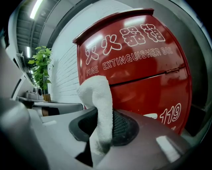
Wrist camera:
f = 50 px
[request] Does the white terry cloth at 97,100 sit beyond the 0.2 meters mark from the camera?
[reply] No.
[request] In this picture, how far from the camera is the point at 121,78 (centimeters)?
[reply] 10.0 centimeters.
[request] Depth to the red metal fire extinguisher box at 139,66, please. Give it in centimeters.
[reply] 8.5 centimeters.
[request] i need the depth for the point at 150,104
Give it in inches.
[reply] 3.1 inches.
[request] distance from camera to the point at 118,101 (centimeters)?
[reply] 10.5 centimeters.
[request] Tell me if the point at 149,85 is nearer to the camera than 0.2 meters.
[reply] Yes.
